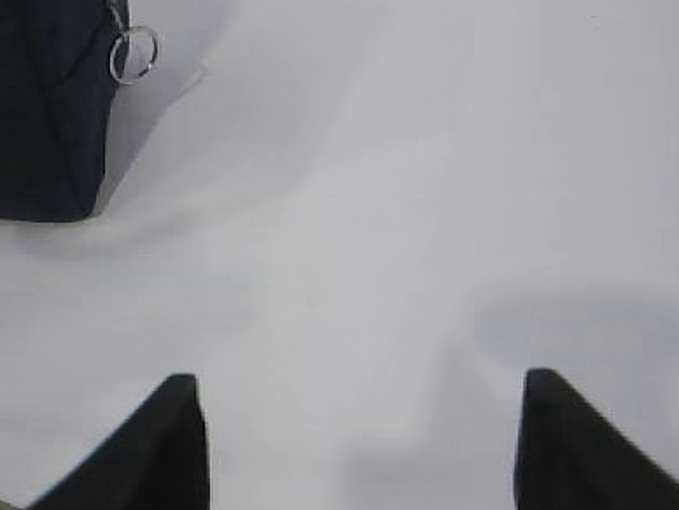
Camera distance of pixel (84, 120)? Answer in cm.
Around 41.4 cm
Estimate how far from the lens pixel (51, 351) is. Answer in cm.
Around 39.4 cm
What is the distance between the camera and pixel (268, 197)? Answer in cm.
Around 45.7 cm
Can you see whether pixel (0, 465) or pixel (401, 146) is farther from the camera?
Pixel (401, 146)
